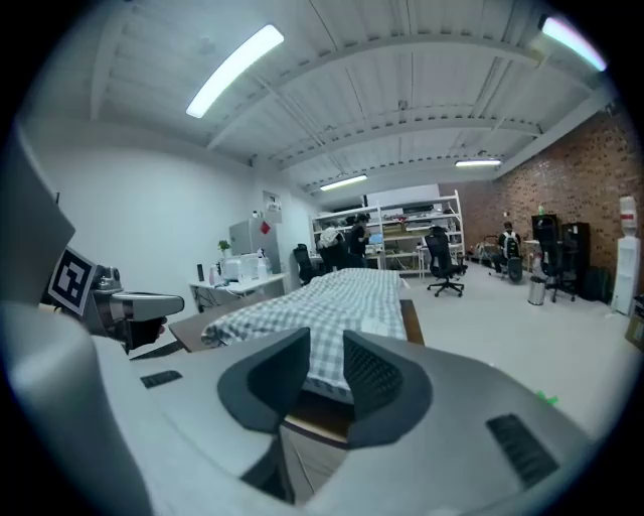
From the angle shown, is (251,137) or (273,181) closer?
(251,137)

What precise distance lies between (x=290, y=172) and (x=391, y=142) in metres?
2.301

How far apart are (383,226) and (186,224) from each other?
12.202 feet

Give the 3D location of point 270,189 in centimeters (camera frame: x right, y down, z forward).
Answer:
(-100.4, -124.9, 259.1)

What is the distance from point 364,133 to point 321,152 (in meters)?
0.822

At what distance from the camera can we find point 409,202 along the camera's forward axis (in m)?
3.214

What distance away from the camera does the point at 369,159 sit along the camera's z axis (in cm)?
297.3

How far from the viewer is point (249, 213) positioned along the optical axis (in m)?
2.369

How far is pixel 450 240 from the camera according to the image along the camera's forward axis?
3.032 metres

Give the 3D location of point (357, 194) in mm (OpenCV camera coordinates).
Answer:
(955, -1788, 4047)

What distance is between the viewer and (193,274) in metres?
1.519

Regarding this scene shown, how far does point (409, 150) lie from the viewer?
2543mm

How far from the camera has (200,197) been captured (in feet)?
5.314

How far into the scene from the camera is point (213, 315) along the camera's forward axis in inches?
24.73

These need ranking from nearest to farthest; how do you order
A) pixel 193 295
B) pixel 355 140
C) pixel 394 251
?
pixel 193 295
pixel 355 140
pixel 394 251

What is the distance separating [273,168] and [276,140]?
26.32 inches

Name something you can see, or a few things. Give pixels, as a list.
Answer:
- cloth [331,301]

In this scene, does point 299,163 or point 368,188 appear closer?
point 299,163
